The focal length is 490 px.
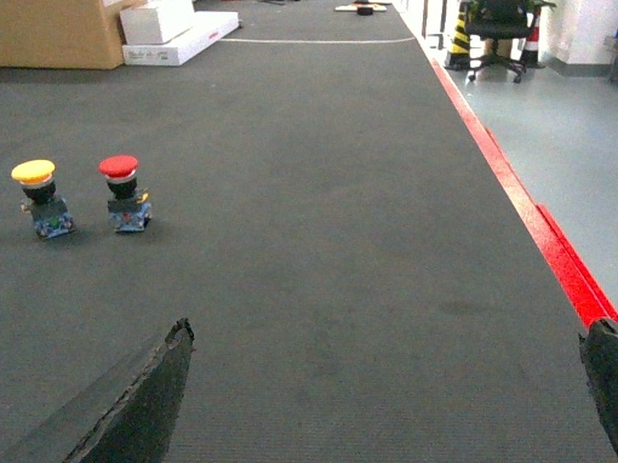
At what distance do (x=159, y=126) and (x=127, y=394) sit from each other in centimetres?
81.6

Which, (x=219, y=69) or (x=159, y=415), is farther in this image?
(x=219, y=69)

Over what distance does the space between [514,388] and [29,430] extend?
1.094 ft

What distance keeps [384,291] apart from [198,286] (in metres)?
0.172

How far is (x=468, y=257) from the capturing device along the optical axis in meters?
0.488

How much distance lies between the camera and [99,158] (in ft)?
2.374

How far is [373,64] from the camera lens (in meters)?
1.168

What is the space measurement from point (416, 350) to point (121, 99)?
0.814 m

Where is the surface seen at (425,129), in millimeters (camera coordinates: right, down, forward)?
(198, -174, 811)

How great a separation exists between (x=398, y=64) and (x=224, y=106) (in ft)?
1.565

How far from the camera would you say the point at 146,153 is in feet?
2.418

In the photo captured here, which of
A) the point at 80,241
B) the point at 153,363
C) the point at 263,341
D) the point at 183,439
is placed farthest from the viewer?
the point at 80,241

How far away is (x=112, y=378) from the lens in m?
0.082

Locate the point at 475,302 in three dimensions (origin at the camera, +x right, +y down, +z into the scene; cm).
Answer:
(14.9, 6.3, 42.7)

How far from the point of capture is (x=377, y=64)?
3.830 feet

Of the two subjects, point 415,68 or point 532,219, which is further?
point 415,68

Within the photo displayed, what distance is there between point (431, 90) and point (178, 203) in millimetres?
624

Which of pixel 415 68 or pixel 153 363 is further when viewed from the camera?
pixel 415 68

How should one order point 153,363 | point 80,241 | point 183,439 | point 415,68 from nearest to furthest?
point 153,363 < point 183,439 < point 80,241 < point 415,68

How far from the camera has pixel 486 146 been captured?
74.5 centimetres

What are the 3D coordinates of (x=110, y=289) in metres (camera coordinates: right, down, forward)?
(-0.180, 0.052, 0.457)

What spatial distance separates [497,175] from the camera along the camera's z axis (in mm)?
660

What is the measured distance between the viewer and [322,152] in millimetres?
734
